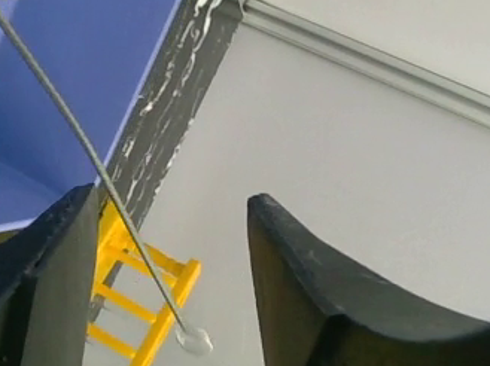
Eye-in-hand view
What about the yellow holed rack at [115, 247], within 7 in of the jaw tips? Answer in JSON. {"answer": false}
